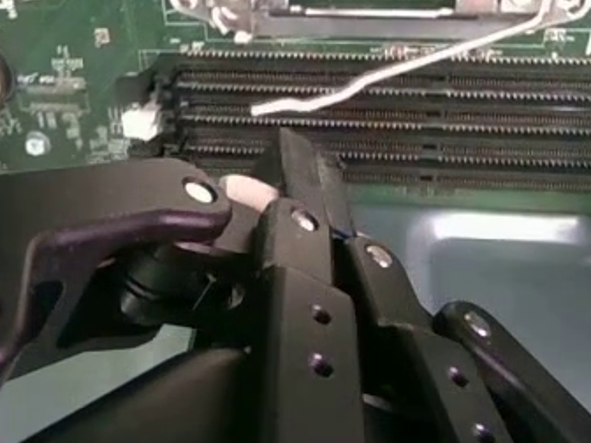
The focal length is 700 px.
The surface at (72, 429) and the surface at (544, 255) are 17 centimeters apart.
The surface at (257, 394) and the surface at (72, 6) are 14 centimeters apart.
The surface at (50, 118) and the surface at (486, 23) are 13 centimeters apart.
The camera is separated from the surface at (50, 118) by 21 centimeters.
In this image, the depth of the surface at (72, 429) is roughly 7 centimeters.
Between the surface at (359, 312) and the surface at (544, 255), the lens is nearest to the surface at (359, 312).
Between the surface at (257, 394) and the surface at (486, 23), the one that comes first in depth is the surface at (257, 394).
